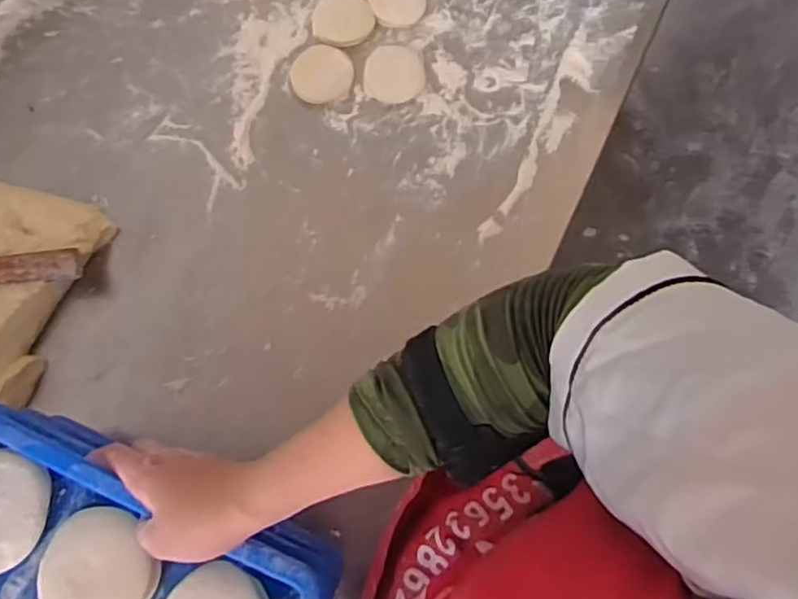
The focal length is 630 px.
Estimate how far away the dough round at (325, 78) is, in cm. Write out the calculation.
Endpoints: (288, 74), (354, 74)
Real size ≈ 8.2 cm
Size in the image = 354 - 288 = 66 px
Distance = focal length · real size / size in the image = 630 · 8.2 / 66 = 78.3 cm
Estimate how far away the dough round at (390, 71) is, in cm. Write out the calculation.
Endpoints: (362, 74), (425, 75)
Real size ≈ 7.7 cm
Size in the image = √((425 - 362)² + (75 - 74)²) = 63 px
Distance = focal length · real size / size in the image = 630 · 7.7 / 63 = 77.0 cm
